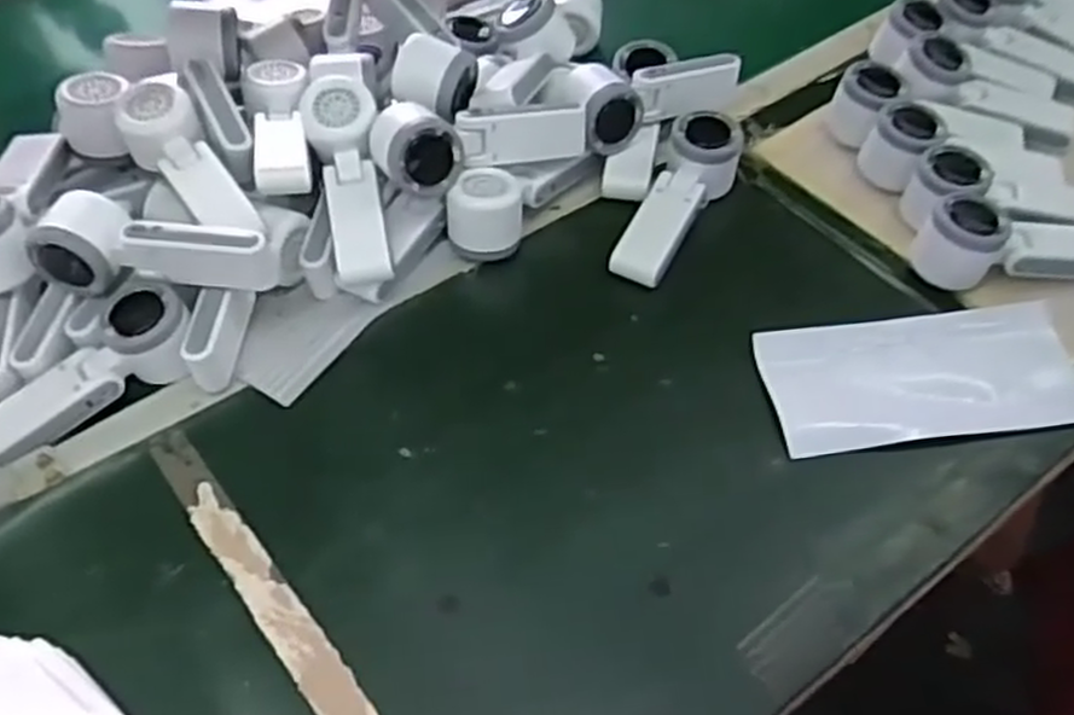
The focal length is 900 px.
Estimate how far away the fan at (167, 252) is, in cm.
64.3
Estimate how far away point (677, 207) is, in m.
0.705
